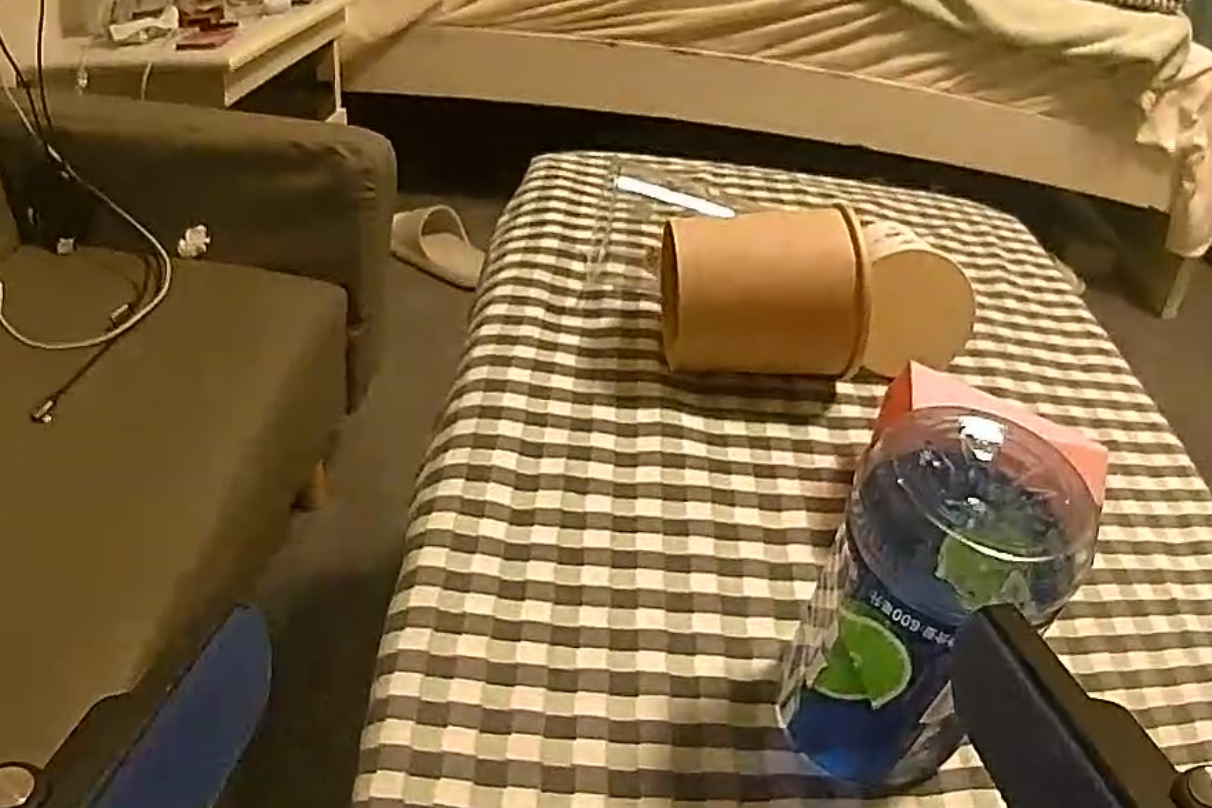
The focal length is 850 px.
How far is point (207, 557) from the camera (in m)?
0.578
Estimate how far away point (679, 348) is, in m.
0.387
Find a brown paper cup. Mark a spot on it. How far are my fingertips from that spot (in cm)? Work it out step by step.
Where the fingertips would meet: pixel (609, 589), depth ≈ 13.1 cm
Brown paper cup: pixel (774, 287), depth ≈ 37.3 cm
Forward = object depth - fingertip depth = 37.3 - 13.1 = 24.2 cm
Right of the fingertips ≈ 7.3 cm
Down from the fingertips ≈ -7.1 cm
Straight-line distance = sqrt(forward^2 + right^2 + down^2) = sqrt(24.2^2 + 7.3^2 + (-7.1)^2) = 26.3 cm
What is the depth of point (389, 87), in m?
1.525
